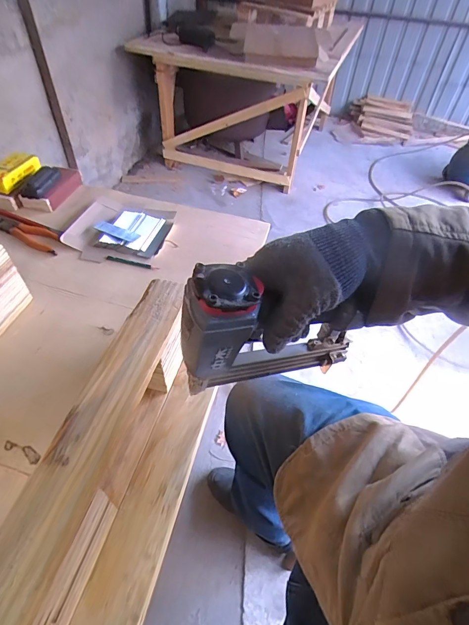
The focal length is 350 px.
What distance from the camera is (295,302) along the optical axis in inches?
11.94

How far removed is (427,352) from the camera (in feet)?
4.05

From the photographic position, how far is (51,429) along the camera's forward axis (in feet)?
1.53

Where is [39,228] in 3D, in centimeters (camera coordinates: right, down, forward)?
(-39.4, -17.0, 71.1)

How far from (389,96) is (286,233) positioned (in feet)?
4.10

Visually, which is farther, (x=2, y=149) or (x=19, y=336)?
(x=2, y=149)

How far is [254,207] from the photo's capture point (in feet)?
5.98

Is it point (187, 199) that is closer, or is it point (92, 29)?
point (92, 29)

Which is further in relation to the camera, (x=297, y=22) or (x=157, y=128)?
(x=157, y=128)

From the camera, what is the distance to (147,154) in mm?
1971

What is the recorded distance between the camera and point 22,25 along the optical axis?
1.10m

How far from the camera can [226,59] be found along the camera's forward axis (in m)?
1.35

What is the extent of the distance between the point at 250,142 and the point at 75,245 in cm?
144.0

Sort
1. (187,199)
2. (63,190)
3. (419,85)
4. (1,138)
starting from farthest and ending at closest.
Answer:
1. (419,85)
2. (187,199)
3. (1,138)
4. (63,190)

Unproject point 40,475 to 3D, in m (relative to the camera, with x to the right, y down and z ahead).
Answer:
(-0.177, 0.150, 0.322)

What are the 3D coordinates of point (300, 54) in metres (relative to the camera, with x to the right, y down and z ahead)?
(0.242, -0.946, 1.290)

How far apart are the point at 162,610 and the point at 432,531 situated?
33.70 inches

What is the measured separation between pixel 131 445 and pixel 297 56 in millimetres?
1440

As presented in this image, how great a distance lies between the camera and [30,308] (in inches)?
23.72

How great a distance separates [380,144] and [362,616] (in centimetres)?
220.5

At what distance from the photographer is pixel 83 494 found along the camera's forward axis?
0.31 meters

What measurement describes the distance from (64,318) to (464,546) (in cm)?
59.5

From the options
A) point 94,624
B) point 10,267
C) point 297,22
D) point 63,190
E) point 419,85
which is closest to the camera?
point 94,624
